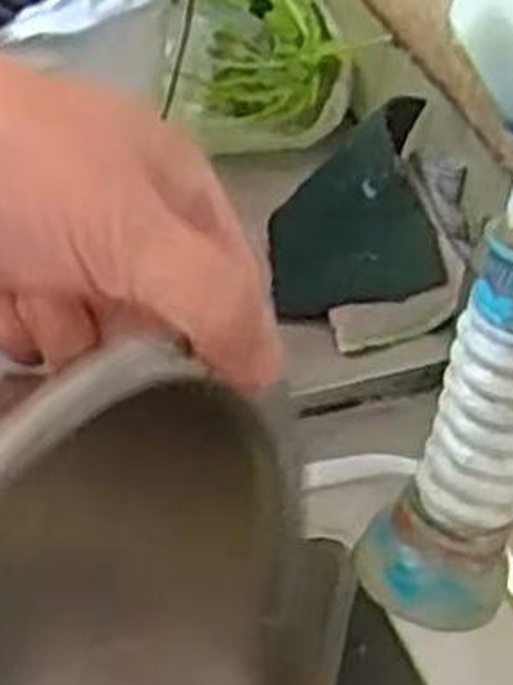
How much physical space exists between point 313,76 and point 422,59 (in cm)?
9.0

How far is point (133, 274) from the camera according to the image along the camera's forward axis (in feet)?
0.93

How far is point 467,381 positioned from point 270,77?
1.836 feet

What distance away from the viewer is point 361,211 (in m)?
0.69

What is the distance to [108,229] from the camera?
0.28 metres

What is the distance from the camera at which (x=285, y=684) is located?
74.0 centimetres

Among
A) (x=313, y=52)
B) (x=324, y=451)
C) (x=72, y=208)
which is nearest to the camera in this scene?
(x=72, y=208)

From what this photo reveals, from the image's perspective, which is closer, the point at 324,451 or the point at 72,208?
the point at 72,208

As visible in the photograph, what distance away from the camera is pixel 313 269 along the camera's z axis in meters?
0.69

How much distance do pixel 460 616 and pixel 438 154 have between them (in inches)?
16.78

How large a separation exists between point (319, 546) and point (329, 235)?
0.18m

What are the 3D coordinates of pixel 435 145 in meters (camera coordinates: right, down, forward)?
(0.101, -0.110, 0.712)

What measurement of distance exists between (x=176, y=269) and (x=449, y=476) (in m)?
0.08

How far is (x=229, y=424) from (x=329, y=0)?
0.55 metres

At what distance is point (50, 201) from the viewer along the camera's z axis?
27.7 cm

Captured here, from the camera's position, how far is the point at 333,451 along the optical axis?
639 millimetres

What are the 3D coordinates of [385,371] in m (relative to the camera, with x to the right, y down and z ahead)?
(0.070, 0.016, 0.667)

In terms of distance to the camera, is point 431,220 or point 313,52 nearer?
point 431,220

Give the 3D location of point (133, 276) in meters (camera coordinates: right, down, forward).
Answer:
(-0.028, -0.015, 0.285)

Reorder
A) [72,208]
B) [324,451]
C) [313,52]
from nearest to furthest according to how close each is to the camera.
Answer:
[72,208] < [324,451] < [313,52]

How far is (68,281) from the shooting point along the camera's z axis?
0.29 meters

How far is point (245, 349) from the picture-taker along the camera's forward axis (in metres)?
0.29
